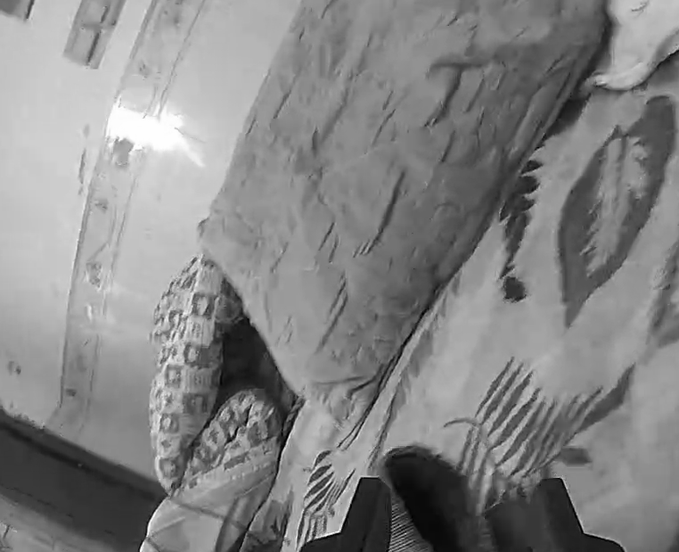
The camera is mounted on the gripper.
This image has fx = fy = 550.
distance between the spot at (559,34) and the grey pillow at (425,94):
12.4 cm.
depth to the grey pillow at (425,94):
44.8 cm.
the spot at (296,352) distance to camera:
62.7 cm.
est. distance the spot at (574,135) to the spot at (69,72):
96.5 cm.
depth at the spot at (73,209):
111.0 cm.
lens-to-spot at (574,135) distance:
42.3 cm.
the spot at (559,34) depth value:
37.5 cm.
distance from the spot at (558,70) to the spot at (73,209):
104.1 cm.
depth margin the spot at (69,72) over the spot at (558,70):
55.2 cm.
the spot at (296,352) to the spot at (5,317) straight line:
109.3 cm.
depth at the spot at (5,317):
129.0 cm.
